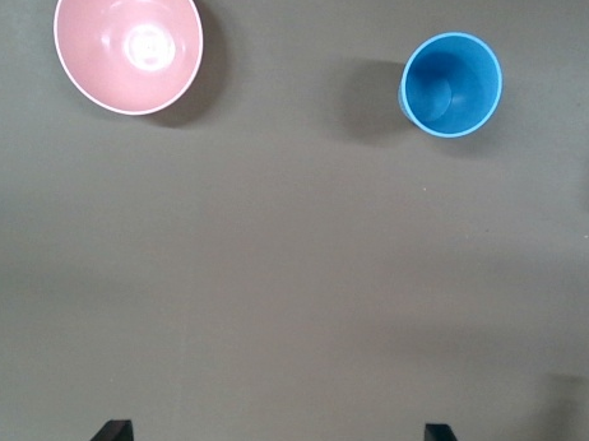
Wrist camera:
1. please estimate depth for point (33, 190)
Answer in centimeters.
55 cm
2. please estimate depth for point (205, 194)
Answer in centimeters.
54 cm
3. please estimate depth for point (529, 80)
Answer in centimeters.
51 cm
4. please estimate depth for point (59, 388)
Answer in centimeters.
59 cm
5. please estimate depth for point (97, 42)
Answer in centimeters.
50 cm
6. please estimate depth for point (226, 36)
Answer in centimeters.
51 cm
7. Estimate how far from the lens point (500, 264) is. Answer in centimeters.
54 cm
